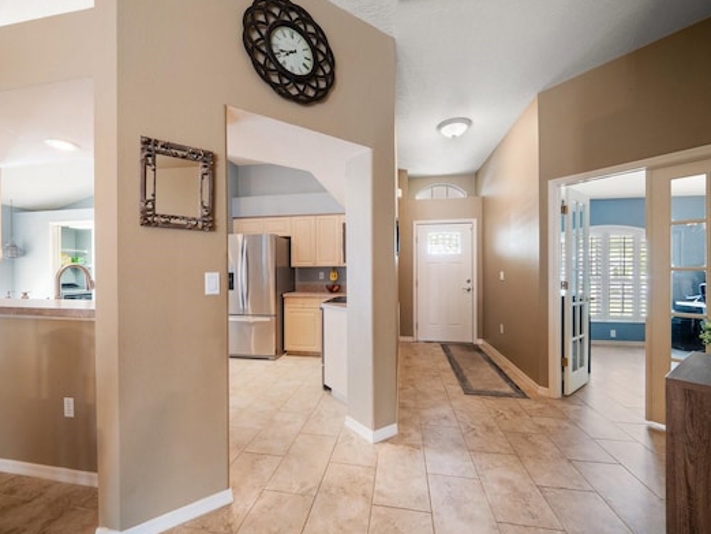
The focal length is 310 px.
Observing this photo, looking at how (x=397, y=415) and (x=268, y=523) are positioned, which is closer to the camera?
(x=268, y=523)

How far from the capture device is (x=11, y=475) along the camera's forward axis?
1.80 m

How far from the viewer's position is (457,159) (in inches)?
200

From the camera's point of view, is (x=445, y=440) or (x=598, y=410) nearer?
(x=445, y=440)

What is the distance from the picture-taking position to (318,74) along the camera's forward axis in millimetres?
2006

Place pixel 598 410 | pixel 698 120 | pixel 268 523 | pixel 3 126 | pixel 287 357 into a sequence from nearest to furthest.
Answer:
pixel 268 523 → pixel 3 126 → pixel 698 120 → pixel 598 410 → pixel 287 357

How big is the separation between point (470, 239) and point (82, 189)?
7.05 meters

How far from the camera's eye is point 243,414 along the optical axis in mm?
2694

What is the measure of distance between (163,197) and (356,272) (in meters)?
1.35

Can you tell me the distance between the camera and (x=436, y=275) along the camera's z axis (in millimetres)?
5477

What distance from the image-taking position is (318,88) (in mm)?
1995

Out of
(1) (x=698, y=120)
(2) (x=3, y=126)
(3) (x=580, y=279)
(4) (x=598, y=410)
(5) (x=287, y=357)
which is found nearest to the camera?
(2) (x=3, y=126)

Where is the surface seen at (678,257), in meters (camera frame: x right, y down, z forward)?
(2.41, -0.07, 2.46)

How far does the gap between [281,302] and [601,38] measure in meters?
4.30

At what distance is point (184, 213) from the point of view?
1.53 metres

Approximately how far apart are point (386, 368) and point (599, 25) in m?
2.86

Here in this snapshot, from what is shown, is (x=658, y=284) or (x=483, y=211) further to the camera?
(x=483, y=211)

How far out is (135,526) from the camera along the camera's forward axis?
1367 mm

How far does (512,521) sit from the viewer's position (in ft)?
5.07

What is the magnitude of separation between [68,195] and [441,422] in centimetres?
738

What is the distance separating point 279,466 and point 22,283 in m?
7.23

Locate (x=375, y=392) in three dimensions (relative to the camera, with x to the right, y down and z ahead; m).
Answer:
(0.14, 0.91, 2.26)

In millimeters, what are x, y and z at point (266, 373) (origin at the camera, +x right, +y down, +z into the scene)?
(-1114, 1320, 3816)
